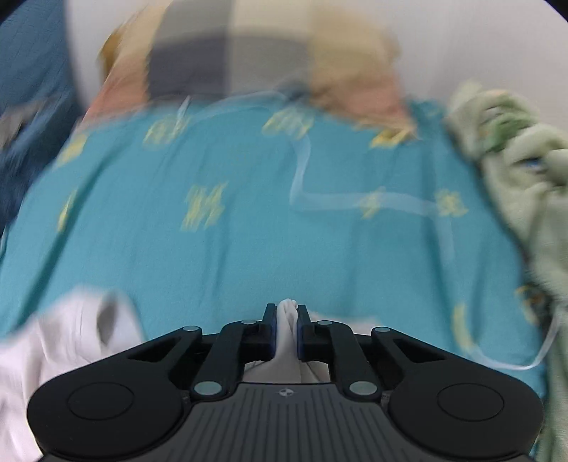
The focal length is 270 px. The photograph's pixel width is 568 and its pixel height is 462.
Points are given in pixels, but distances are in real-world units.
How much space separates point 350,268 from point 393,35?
855mm

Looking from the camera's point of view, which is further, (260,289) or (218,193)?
(218,193)

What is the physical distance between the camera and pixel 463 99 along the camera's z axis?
0.40 metres

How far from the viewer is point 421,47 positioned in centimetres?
63.7

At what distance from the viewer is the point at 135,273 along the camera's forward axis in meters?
0.21

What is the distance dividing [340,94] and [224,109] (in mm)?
223

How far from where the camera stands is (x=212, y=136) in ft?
1.12

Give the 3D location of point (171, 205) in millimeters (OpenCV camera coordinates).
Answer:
(-121, -45, 259)

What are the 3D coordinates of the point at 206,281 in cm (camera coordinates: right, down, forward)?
(-6.7, 2.8, 21.4)

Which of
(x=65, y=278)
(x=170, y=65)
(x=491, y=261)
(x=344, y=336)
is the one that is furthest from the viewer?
(x=170, y=65)

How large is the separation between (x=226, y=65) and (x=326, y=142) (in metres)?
0.26

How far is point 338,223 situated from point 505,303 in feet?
0.76

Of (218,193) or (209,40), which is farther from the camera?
(209,40)

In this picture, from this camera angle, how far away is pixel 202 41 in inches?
15.24

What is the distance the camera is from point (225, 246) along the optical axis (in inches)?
9.33

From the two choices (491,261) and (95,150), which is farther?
(95,150)

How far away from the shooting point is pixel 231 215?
0.850ft

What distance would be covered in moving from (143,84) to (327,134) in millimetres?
365

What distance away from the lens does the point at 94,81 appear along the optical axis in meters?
0.56

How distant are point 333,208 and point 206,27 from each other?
0.47m

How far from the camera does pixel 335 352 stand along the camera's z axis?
8.2 cm

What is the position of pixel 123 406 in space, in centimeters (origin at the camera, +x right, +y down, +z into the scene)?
(-3.7, 3.6, 4.3)

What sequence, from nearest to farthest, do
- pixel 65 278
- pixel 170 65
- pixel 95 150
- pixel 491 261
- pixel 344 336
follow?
1. pixel 344 336
2. pixel 65 278
3. pixel 491 261
4. pixel 95 150
5. pixel 170 65
